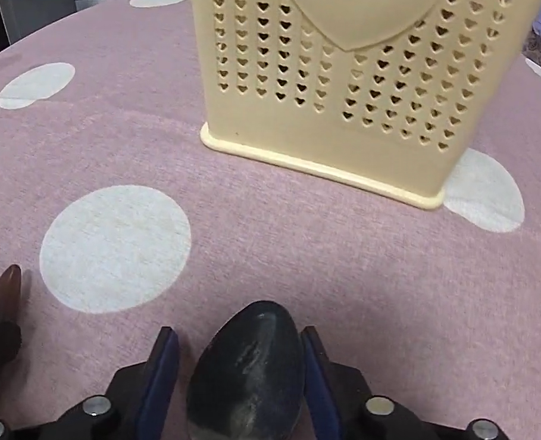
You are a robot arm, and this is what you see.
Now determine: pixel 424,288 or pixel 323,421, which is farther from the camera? pixel 424,288
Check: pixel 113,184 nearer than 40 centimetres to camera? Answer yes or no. yes
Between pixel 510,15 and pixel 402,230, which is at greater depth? pixel 402,230
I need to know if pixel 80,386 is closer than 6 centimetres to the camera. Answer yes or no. no
